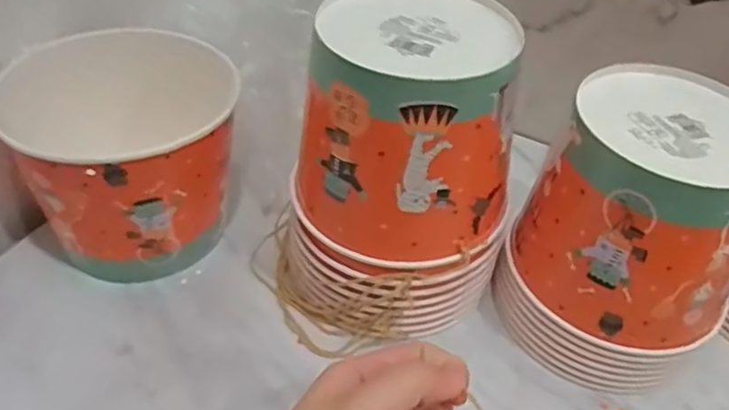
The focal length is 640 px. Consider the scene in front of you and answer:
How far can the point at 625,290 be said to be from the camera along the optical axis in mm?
399

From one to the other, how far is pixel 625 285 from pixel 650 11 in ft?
0.88

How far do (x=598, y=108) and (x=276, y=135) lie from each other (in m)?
0.29

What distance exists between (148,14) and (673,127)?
43.7cm

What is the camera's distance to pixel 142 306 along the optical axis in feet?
1.60

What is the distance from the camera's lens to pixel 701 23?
520mm

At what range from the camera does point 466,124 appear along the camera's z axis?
37.1 centimetres

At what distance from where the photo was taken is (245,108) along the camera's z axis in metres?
0.56

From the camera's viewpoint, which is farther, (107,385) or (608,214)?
(107,385)

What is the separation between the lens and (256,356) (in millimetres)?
459

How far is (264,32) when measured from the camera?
52.6cm

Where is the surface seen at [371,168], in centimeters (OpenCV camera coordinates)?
(0.5, -2.3, 38.7)

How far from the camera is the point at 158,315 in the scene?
48.3 centimetres

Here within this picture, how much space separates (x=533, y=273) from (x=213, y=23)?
0.39 meters

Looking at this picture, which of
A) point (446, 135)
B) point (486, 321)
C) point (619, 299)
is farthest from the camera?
point (486, 321)

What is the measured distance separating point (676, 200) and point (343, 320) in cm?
24.0

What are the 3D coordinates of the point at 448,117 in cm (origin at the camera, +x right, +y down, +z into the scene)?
(4.8, -5.0, 36.2)

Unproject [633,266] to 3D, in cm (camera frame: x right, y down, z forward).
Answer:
(16.5, 3.7, 38.8)

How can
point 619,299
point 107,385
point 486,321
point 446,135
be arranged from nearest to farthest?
point 446,135, point 619,299, point 107,385, point 486,321

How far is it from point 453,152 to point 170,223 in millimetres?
214

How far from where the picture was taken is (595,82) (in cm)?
42.3
